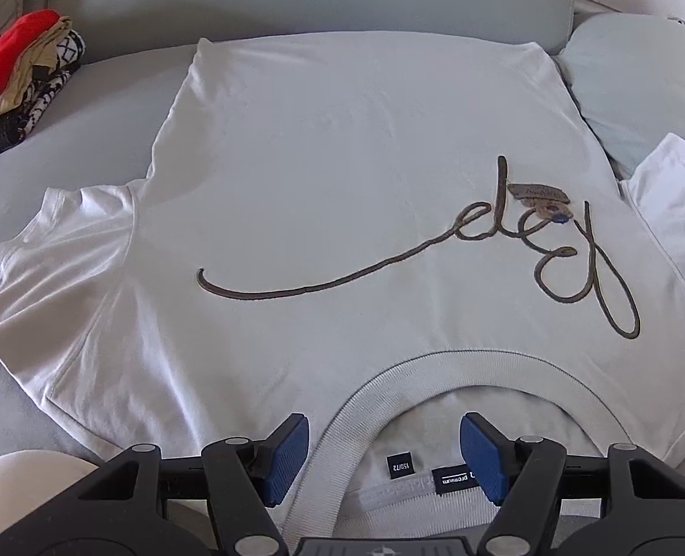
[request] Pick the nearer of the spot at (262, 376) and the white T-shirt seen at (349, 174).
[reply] the spot at (262, 376)
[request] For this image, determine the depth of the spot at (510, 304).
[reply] 0.217 meters
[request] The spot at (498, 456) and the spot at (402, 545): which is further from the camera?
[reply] the spot at (498, 456)
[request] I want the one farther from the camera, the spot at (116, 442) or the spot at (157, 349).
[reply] the spot at (157, 349)
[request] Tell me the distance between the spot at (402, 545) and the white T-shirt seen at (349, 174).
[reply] 0.275 meters
